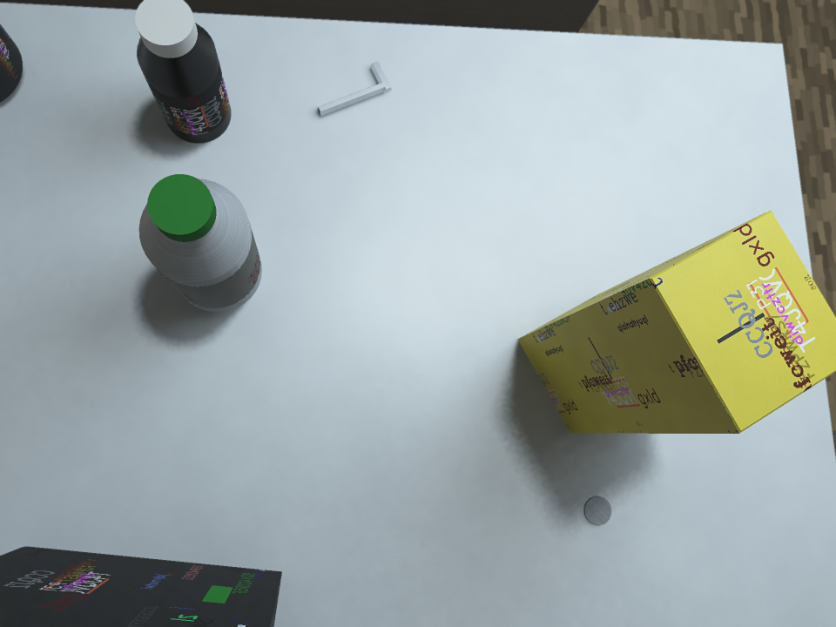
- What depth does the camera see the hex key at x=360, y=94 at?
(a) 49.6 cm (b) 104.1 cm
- a
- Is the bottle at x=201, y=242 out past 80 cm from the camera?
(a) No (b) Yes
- a
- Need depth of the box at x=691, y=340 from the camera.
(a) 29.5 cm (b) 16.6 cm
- a
